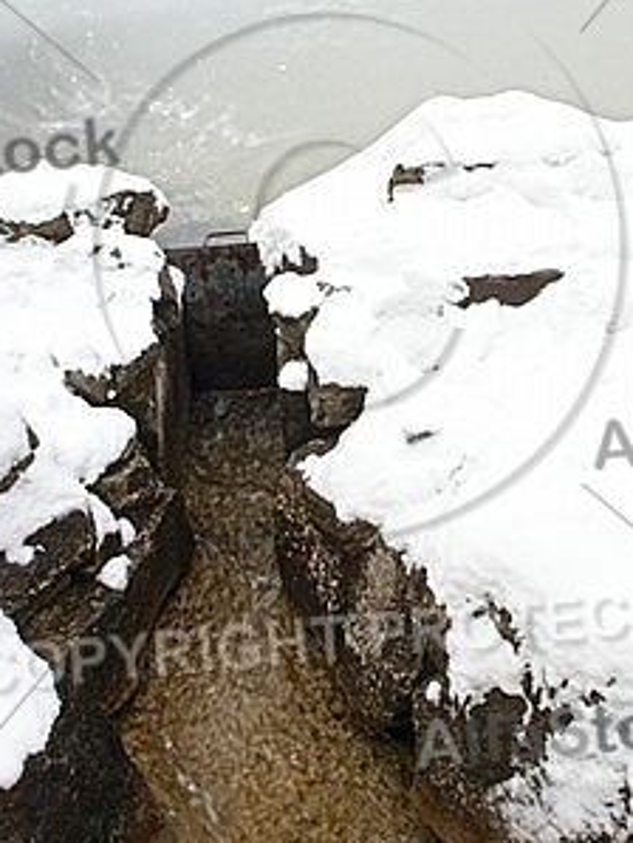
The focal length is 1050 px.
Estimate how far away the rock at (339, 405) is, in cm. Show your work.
Endpoints: (315, 372), (315, 433)
Real span ≈ 26.8 cm
Apparent span = 433 - 372 = 61 px
Distance from the camera = focal length * real span / apparent span = 1050 * 26.8 / 61 = 461.3 cm
